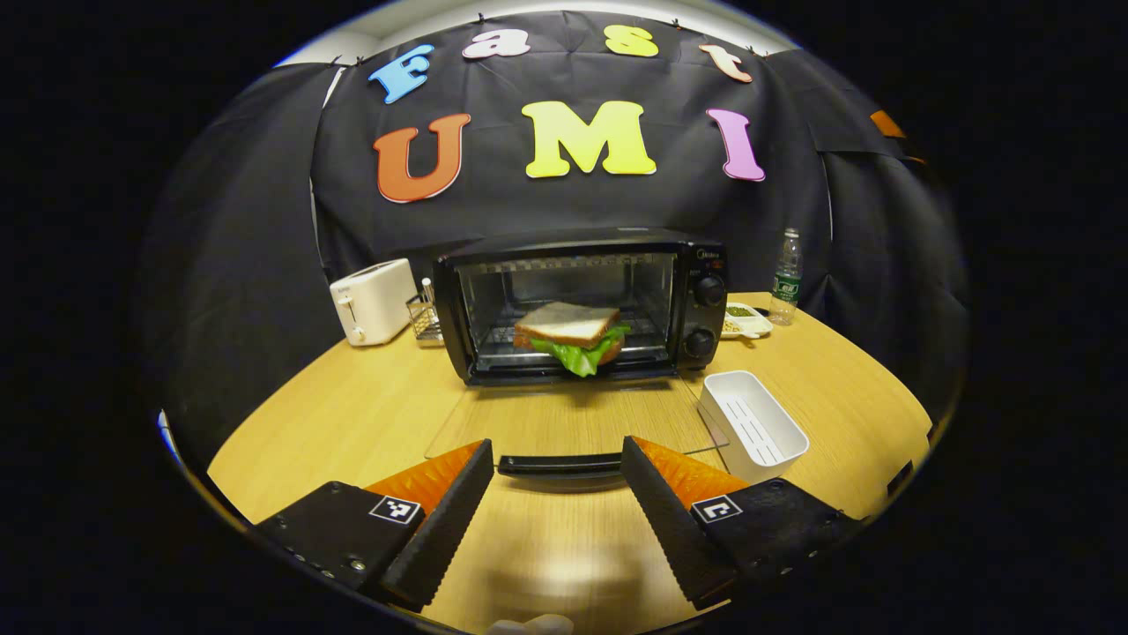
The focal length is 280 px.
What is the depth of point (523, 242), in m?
0.320
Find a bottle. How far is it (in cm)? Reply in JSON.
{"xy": [789, 265], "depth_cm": 40.1}
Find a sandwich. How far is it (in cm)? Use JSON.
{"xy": [574, 332], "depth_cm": 32.2}
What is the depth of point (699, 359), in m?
0.331
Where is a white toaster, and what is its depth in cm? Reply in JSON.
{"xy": [374, 292], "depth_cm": 46.4}
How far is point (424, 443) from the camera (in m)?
0.276
